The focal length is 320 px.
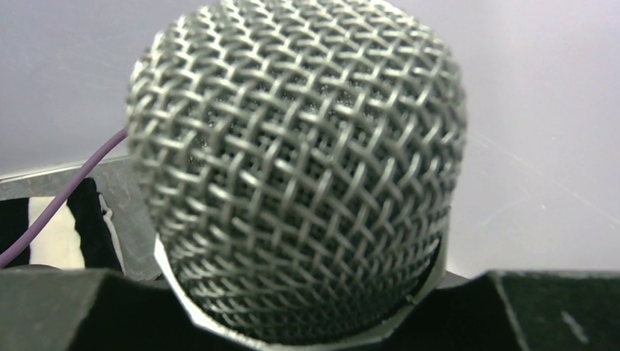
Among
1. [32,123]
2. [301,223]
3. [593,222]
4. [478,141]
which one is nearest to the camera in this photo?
[301,223]

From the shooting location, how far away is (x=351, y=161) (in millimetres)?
48

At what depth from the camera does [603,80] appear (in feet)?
1.264

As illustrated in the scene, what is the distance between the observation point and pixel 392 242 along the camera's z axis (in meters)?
0.054

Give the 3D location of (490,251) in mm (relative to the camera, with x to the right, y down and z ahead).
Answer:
(303, 128, 540)

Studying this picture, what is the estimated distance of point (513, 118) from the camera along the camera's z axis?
468mm

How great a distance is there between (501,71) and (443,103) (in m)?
0.505

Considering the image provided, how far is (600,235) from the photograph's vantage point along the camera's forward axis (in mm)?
421

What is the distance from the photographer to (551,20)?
40.8 cm

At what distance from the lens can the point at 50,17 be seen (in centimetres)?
48.7

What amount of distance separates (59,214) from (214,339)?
1.735ft

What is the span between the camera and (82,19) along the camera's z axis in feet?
1.676

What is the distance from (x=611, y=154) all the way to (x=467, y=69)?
8.51 inches

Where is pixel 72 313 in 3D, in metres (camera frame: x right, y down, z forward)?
(-0.023, 0.014, 0.032)

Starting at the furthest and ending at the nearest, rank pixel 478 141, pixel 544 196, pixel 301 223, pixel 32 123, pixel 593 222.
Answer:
pixel 32 123, pixel 478 141, pixel 544 196, pixel 593 222, pixel 301 223

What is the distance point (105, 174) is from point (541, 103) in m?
0.705

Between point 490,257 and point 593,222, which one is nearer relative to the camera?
point 593,222

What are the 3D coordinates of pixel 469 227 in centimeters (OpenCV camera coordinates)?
(27.7, 9.0, 55.9)

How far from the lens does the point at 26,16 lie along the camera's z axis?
1.548 ft

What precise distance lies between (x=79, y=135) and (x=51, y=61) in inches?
5.78

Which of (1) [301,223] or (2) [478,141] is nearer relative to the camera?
(1) [301,223]

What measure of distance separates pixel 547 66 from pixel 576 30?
0.047 metres
